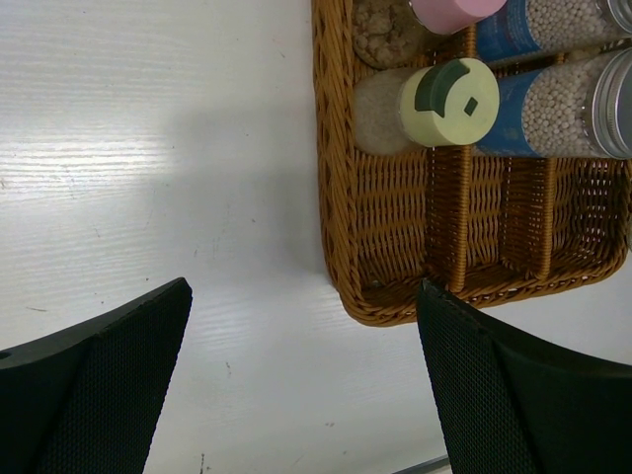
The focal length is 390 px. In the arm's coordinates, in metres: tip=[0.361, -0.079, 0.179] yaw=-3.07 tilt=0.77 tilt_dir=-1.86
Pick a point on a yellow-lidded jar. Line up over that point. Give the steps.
Yellow-lidded jar: pixel (449, 103)
Where the gripper would land: (240, 227)
Offset right in the image ≈ 0.099 m
Offset up in the image ≈ 0.080 m
Image right, in the arm's axes = (cos(yaw), sin(yaw)) = (cos(-3.07), sin(-3.07)) = (-0.997, -0.072)
Image up, in the arm's axes = (-sin(yaw), cos(yaw)) = (0.072, -0.997)
Move = offset right × image right + offset up × image up = 0.099 × (-0.997, -0.072) + 0.080 × (0.072, -0.997) = (-0.093, -0.087) m
Goal = tip + move = (0.361, -0.079) + (-0.093, -0.087) = (0.268, -0.166) m
Length of the move = √((-0.093)² + (-0.087)²) = 0.127 m
Lined up already (within 0.02 m)? 0.127 ≥ 0.02, so no
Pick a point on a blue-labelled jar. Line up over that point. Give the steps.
Blue-labelled jar: pixel (564, 109)
Where the gripper would land: (240, 227)
Offset right in the image ≈ 0.168 m
Offset up in the image ≈ 0.079 m
Image right, in the arm's axes = (cos(yaw), sin(yaw)) = (cos(-3.07), sin(-3.07)) = (-0.997, -0.072)
Image up, in the arm's axes = (-sin(yaw), cos(yaw)) = (0.072, -0.997)
Move = offset right × image right + offset up × image up = 0.168 × (-0.997, -0.072) + 0.079 × (0.072, -0.997) = (-0.162, -0.091) m
Goal = tip + move = (0.361, -0.079) + (-0.162, -0.091) = (0.199, -0.170) m
Length of the move = √((-0.162)² + (-0.091)²) = 0.186 m
Lined up already (within 0.02 m)? 0.186 ≥ 0.02, so no
